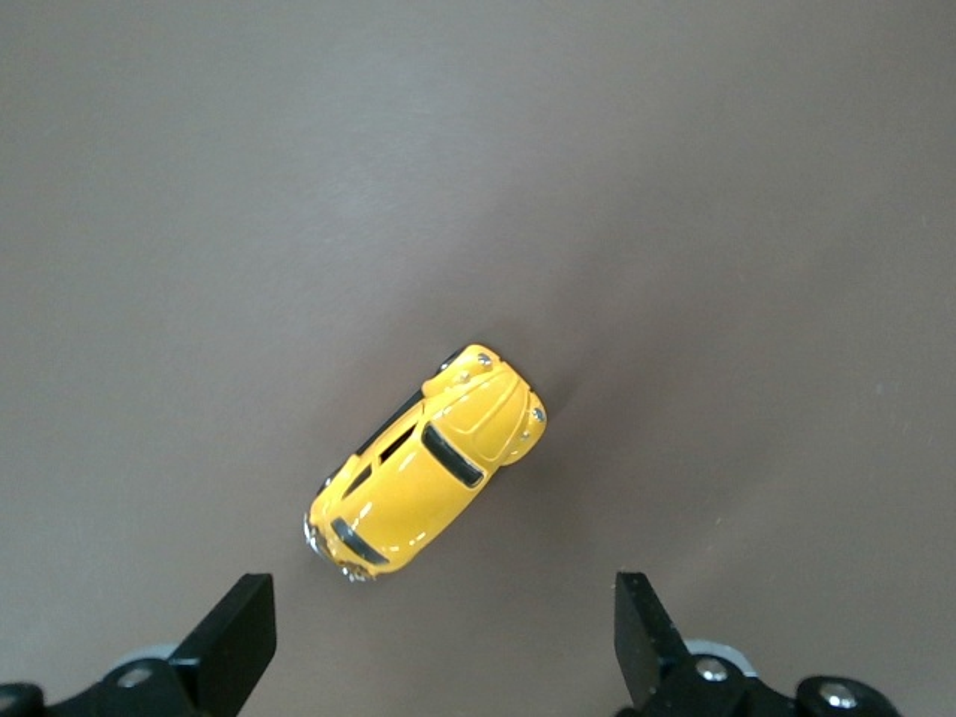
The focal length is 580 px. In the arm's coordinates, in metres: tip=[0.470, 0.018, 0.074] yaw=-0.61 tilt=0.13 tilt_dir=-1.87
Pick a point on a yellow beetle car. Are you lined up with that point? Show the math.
Yellow beetle car: at (426, 462)
Going straight down, the gripper lands at: (448, 510)
Offset right in the image ≈ -0.007 m
Offset up in the image ≈ 0.019 m
Image right, in the arm's axes = (cos(yaw), sin(yaw)) = (cos(-0.61), sin(-0.61)) = (0.820, -0.573)
Image up, in the arm's axes = (-sin(yaw), cos(yaw)) = (0.573, 0.820)
Move = offset right × image right + offset up × image up = -0.007 × (0.820, -0.573) + 0.019 × (0.573, 0.820) = (0.005, 0.020) m
Target = tip + move = (0.470, 0.018) + (0.005, 0.020) = (0.475, 0.038) m
Length of the move = √(0.005² + 0.020²) = 0.021 m
Lined up (within 0.02 m)? 0.021 ≥ 0.02, so no
